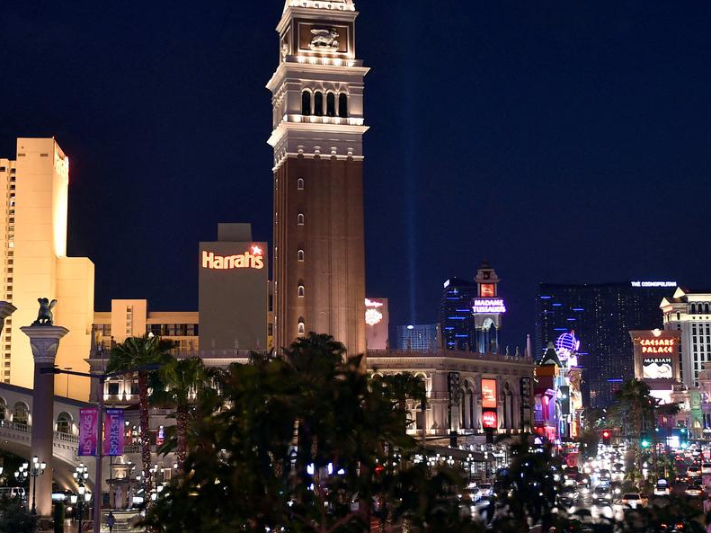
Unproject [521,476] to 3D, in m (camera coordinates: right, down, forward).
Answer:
(2.46, 3.13, 17.87)

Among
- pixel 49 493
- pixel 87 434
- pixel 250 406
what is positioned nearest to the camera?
pixel 250 406

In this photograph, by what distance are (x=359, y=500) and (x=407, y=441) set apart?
1054 millimetres

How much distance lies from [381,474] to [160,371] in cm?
6082

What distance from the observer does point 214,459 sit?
15.6 m

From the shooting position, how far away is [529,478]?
17.7m

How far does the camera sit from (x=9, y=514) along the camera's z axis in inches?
2126

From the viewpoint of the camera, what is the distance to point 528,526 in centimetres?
1766

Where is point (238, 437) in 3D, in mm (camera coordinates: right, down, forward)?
(-1526, 2233, 15384)

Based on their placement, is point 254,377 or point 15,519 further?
point 15,519

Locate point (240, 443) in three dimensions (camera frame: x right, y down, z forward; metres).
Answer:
(-1.49, 2.30, 15.27)

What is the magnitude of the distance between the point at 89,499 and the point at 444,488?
2556 inches

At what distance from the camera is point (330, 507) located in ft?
54.0

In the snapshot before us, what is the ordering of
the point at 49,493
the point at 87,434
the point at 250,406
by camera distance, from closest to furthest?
1. the point at 250,406
2. the point at 87,434
3. the point at 49,493

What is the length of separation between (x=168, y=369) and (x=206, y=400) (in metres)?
57.8

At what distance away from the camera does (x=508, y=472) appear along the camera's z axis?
18.3 m

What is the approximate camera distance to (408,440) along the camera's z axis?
16276 millimetres

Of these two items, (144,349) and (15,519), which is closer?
(15,519)

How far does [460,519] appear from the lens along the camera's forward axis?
15.7 m

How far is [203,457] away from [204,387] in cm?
6153

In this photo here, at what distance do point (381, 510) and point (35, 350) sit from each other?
52156 mm

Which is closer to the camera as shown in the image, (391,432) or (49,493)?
(391,432)

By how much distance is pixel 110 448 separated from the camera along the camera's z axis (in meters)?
48.4
